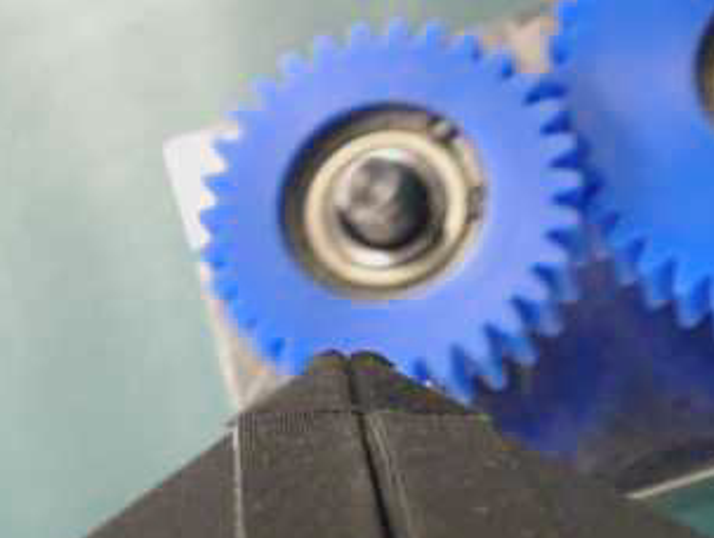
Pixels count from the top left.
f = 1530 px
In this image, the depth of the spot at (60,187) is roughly 13.6 in.
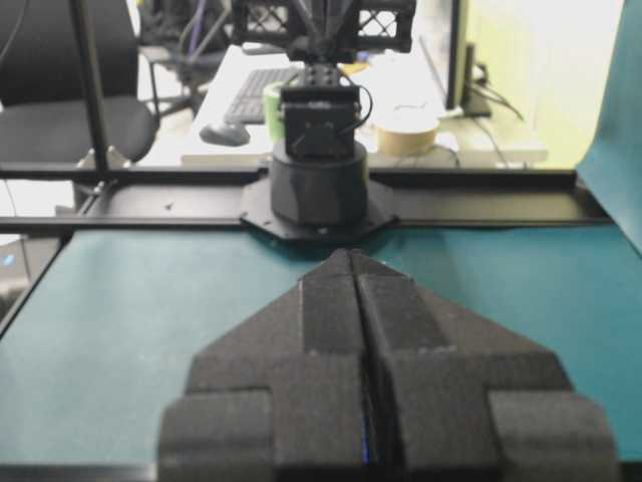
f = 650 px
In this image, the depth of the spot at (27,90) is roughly 86.8 in.
